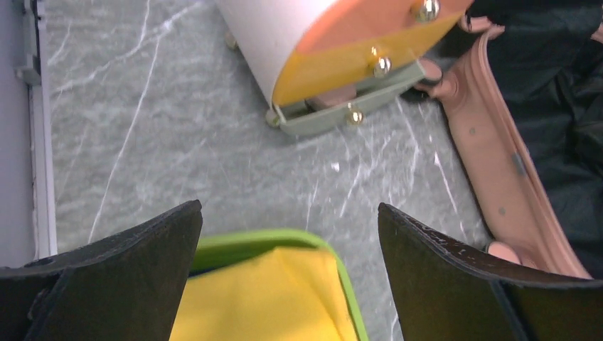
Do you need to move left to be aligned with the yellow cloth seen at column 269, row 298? yep
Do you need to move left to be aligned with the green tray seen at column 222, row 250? yep
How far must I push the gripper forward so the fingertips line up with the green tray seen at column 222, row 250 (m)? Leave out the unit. 0.040
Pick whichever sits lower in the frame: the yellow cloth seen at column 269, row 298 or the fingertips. the yellow cloth seen at column 269, row 298
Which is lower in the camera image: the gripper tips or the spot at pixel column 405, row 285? the spot at pixel column 405, row 285
